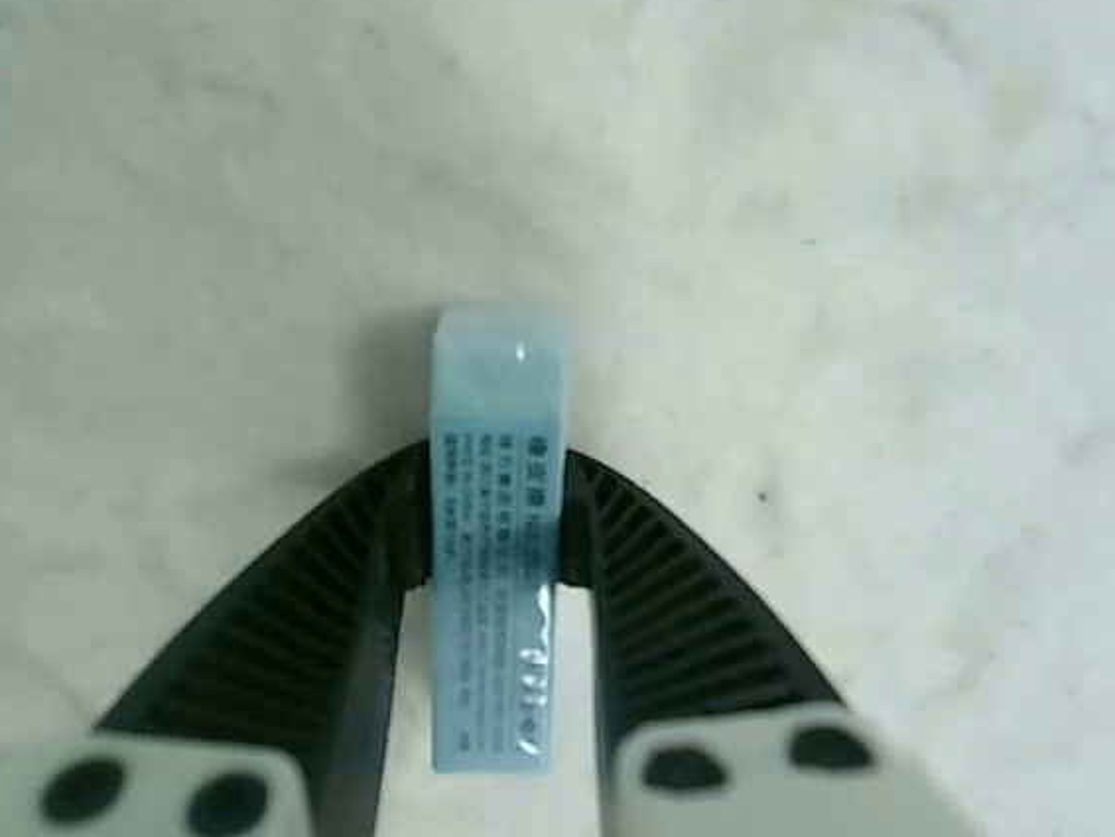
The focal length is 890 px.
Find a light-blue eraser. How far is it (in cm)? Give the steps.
Location: (499, 572)
Edges: (498, 308), (498, 772)
Size in the image = 772 − 308 = 464 px
Physical size ≈ 6.5 cm
Depth = focal length × physical size ÷ size in the image = 890 × 6.5 ÷ 464 = 12.5 cm
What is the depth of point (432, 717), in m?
0.123
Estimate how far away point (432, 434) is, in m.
0.110
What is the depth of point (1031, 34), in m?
0.112
